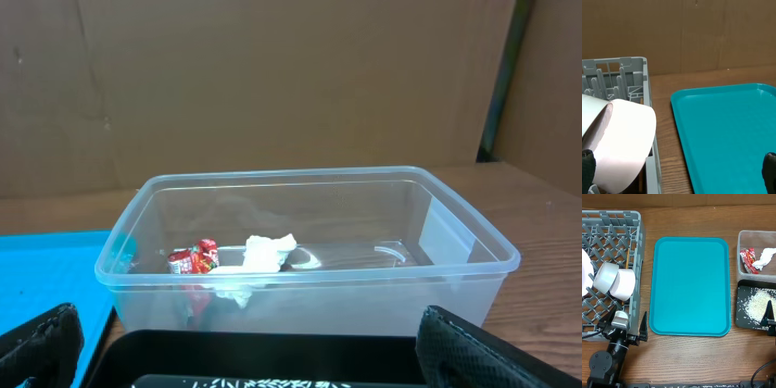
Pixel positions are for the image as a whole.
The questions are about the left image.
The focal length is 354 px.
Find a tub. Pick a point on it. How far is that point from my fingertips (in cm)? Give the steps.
Where the fingertips would meet: pixel (247, 324), depth ≈ 9.5 cm
Tub: pixel (360, 272), depth ≈ 23.8 cm
Ahead = object depth − fingertip depth = 23.8 − 9.5 = 14.3 cm
Right of the fingertips ≈ 7.6 cm
Down from the fingertips ≈ 1.8 cm
Straight-line distance = √(ahead² + right² + down²) = √(14.3² + 7.6² + 1.8²) = 16.3 cm
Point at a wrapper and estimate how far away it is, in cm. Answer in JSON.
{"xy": [194, 259], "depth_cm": 38.5}
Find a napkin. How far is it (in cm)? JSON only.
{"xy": [267, 252], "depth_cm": 37.3}
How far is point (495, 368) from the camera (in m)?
0.066
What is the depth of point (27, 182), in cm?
59.5
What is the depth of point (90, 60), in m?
0.516
